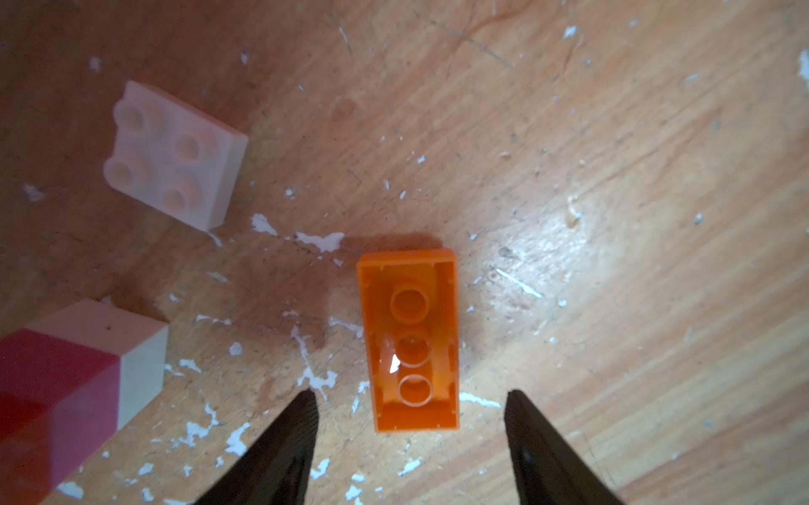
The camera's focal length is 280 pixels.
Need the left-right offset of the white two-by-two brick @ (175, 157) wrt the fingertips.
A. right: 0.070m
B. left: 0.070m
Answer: B. left: 0.070m
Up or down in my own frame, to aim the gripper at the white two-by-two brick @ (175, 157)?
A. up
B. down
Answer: A. up
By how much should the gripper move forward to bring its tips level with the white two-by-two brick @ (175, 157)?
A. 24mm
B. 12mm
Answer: A. 24mm
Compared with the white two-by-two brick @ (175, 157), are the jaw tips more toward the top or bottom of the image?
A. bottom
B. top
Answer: A. bottom
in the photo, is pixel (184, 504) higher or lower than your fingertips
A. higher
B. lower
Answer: B. lower
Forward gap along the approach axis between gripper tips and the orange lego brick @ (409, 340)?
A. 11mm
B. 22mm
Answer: A. 11mm
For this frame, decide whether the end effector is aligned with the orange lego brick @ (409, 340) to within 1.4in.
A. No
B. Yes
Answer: B. Yes
